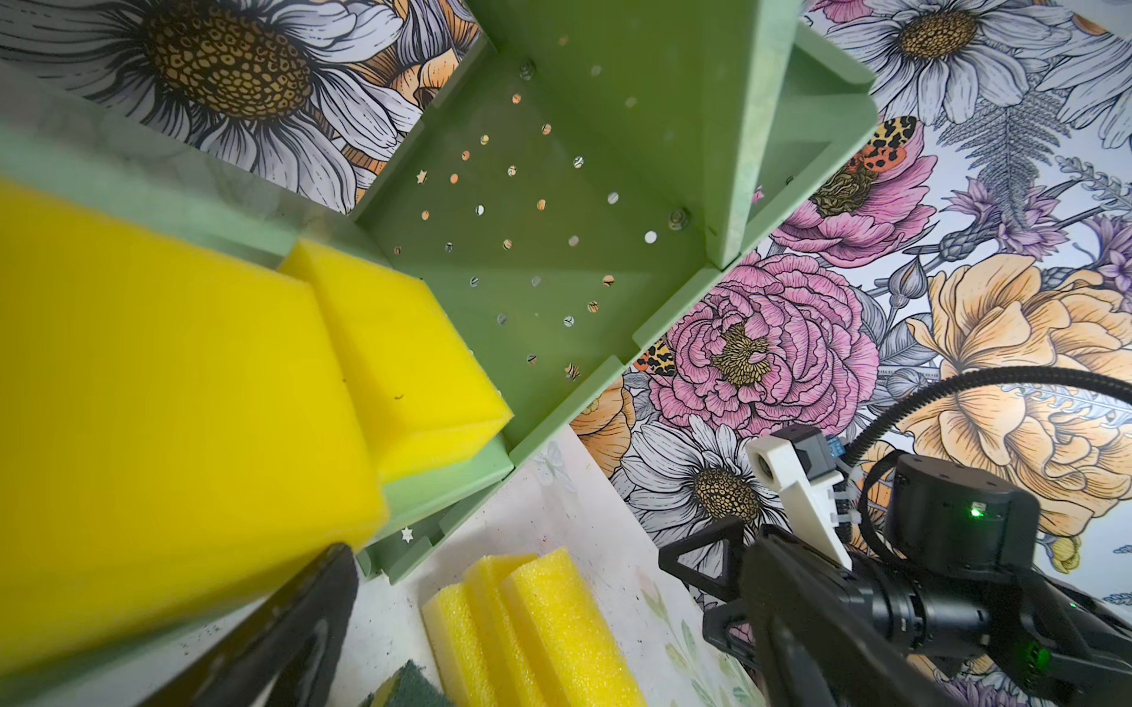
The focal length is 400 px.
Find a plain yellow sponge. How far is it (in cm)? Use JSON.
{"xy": [450, 624], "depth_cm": 24.8}
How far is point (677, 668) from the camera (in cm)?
45.1
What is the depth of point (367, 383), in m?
0.13
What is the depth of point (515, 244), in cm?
23.9
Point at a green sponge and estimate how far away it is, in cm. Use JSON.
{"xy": [407, 683], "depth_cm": 17.7}
